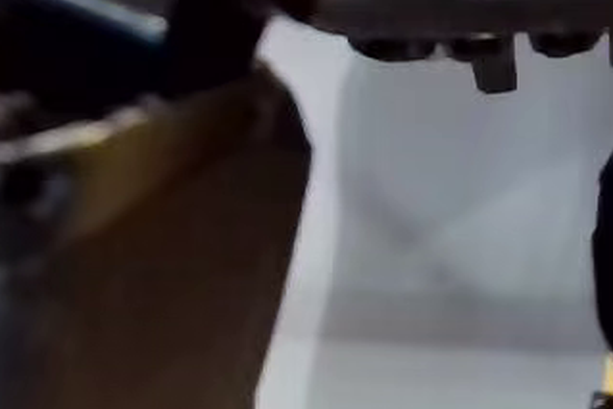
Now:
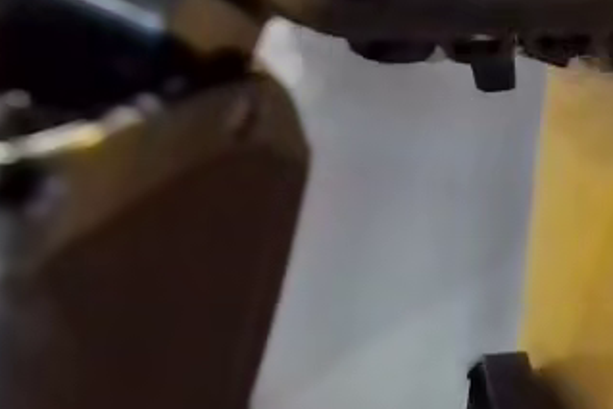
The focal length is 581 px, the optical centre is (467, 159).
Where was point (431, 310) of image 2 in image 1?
[543, 170]
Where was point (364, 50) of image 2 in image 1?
on the gripper
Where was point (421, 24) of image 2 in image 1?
on the gripper
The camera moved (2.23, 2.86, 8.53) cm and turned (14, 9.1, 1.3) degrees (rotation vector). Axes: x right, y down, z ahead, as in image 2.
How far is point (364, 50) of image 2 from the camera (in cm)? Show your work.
Match in image 1: it moves with the camera, so can't triangulate
Depth ≈ 9.7 cm
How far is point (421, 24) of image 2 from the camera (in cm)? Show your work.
Match in image 1: it moves with the camera, so can't triangulate
Depth ≈ 7.6 cm
